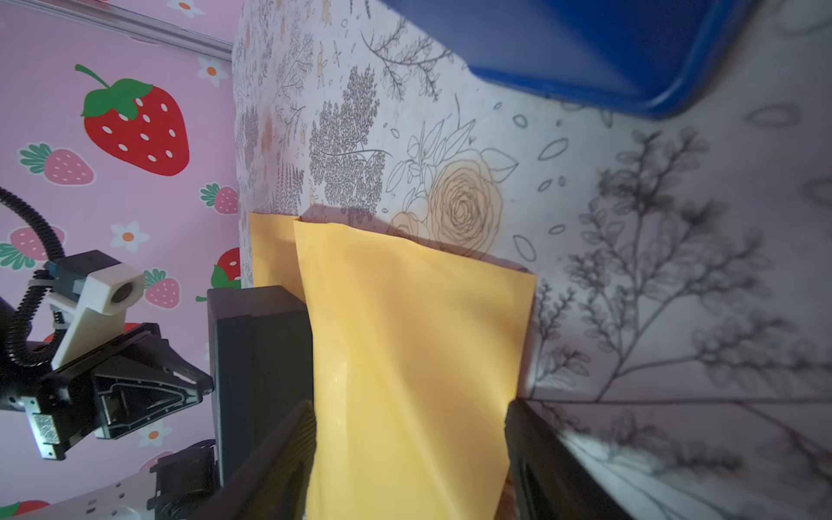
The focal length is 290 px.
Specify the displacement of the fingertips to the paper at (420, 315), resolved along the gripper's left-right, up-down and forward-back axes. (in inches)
Right: 0.1 inches / up: 0.2 inches / forward: 1.8 inches
